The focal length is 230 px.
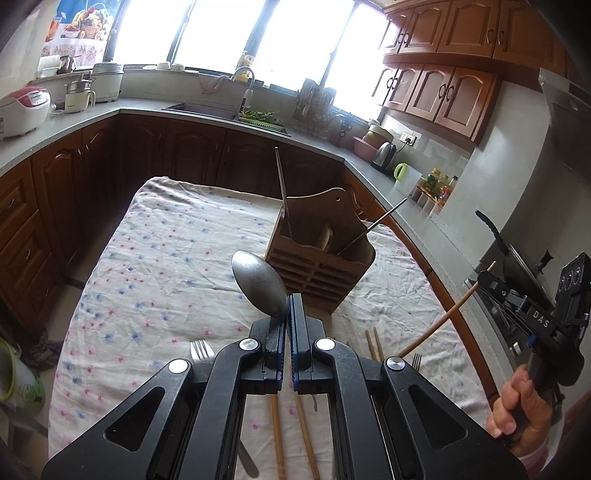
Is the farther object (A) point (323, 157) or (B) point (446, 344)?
(A) point (323, 157)

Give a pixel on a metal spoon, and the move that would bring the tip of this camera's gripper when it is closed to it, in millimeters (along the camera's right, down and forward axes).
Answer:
(260, 283), offset (-10, -18, -36)

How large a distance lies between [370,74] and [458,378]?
87.34 inches

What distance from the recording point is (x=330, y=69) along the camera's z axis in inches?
59.49

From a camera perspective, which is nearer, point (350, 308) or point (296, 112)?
point (350, 308)

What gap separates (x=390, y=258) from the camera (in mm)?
606

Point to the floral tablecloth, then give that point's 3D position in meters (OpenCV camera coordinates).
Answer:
[166, 266], at (-0.189, 0.039, 0.333)

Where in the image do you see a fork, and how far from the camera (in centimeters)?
[201,351], 24.7 centimeters

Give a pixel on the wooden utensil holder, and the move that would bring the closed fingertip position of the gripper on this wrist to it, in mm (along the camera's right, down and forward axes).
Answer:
[320, 255], offset (49, -17, 178)

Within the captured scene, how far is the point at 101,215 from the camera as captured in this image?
1.120 meters

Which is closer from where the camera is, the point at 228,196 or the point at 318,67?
the point at 228,196

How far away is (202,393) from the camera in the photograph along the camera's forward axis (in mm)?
61

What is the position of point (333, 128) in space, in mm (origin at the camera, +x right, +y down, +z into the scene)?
(372, -857, 1541)

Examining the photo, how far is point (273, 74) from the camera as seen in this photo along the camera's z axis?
4.794ft

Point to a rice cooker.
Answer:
(22, 111)

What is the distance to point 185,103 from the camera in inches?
54.52

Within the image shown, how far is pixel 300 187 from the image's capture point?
1402mm

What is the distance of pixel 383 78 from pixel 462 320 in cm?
181.2

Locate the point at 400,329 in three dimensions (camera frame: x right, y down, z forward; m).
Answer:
(0.235, 0.177, 0.396)

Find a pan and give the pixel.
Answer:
(513, 259)

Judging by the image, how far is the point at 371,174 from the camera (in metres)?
1.226

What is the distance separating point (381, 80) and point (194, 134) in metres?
1.512

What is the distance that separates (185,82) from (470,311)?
81.44 inches
